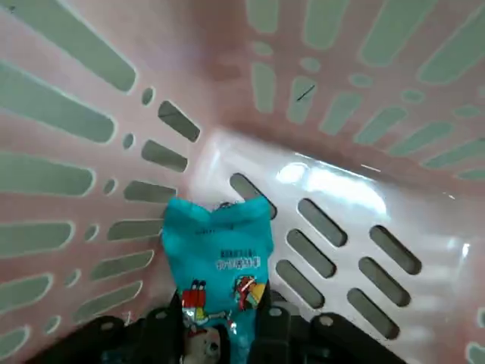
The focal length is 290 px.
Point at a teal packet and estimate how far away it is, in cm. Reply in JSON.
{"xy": [217, 249], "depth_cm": 11.2}
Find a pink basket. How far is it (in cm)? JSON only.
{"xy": [139, 102], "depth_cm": 9.2}
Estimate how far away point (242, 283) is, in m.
0.110
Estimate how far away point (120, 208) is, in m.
0.104
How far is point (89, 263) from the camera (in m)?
0.097
